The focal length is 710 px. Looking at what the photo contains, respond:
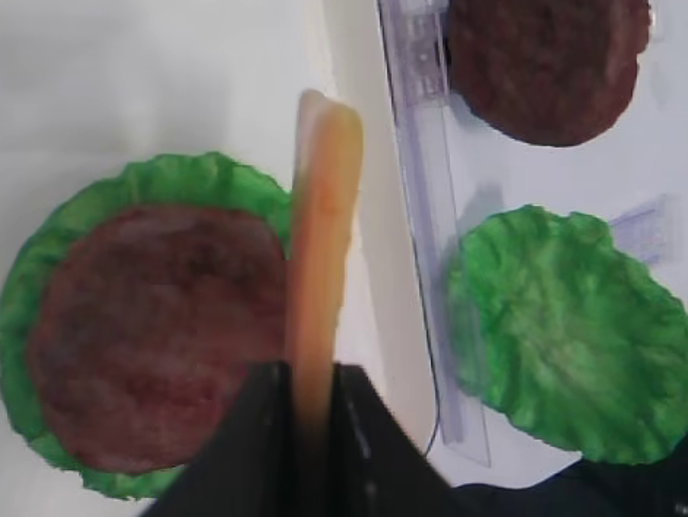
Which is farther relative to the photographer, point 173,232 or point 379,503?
point 173,232

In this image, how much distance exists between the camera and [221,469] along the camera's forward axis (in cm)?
8.4

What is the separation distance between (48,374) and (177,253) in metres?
0.052

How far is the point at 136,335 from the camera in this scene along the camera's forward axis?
220mm

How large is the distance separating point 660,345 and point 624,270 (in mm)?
31

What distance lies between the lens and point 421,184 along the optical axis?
30.4 centimetres

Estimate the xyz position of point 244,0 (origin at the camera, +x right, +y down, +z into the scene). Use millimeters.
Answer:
(-37, -97, 263)

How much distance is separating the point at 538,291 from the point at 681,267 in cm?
15.9

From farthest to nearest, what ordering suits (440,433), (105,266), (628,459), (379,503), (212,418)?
(440,433)
(628,459)
(212,418)
(105,266)
(379,503)

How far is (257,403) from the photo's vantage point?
0.331 feet

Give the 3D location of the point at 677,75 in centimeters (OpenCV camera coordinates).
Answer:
(18.3, -10.1, 40.4)

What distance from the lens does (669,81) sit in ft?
1.320

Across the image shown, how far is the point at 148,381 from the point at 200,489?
153 millimetres

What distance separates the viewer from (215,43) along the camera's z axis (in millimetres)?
260

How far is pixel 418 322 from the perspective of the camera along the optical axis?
0.309 m

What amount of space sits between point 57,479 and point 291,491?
18.9cm

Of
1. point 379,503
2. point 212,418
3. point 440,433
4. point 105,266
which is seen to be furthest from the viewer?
point 440,433

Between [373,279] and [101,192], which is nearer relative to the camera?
[101,192]

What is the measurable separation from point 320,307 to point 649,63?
0.359m

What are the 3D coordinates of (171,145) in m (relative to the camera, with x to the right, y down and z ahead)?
(-0.063, -0.042, 0.258)

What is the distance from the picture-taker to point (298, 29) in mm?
276

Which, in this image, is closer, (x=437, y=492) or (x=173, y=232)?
(x=437, y=492)

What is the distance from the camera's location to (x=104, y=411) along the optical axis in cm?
21.9
